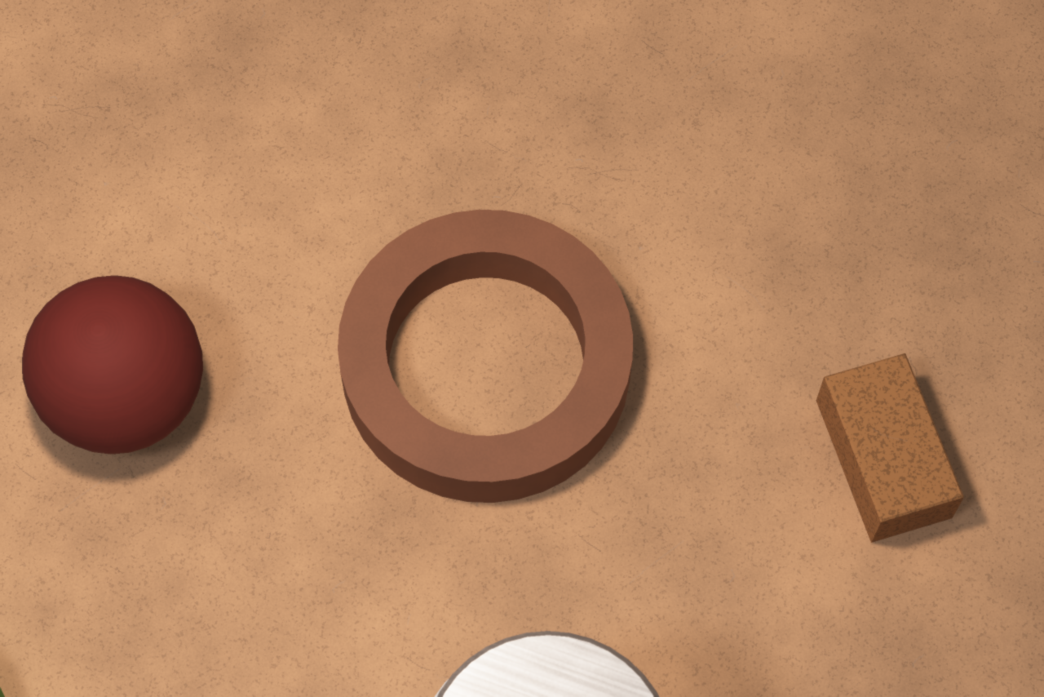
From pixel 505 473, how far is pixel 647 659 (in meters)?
0.086

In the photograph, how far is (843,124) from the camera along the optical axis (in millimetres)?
926

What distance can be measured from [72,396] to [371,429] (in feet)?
0.364

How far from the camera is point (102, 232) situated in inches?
35.65

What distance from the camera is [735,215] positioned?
910mm

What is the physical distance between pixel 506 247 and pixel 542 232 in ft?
0.052

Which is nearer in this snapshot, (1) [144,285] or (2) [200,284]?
(1) [144,285]

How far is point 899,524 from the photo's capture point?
84.4cm

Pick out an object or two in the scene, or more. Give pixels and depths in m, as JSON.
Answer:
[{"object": "box", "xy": [888, 447], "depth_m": 0.844}]

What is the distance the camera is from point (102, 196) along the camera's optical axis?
0.912m

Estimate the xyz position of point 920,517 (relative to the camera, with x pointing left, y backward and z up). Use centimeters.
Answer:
(-14.8, -84.4, -6.3)

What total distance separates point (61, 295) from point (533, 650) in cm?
24.1

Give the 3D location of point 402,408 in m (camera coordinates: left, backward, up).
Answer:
(0.045, -0.851, -0.023)

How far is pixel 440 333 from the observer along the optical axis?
889 mm

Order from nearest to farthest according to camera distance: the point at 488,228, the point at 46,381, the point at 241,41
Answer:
the point at 46,381 < the point at 488,228 < the point at 241,41

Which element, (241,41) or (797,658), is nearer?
(797,658)

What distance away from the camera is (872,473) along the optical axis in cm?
84.0

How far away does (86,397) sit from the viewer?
32.13 inches
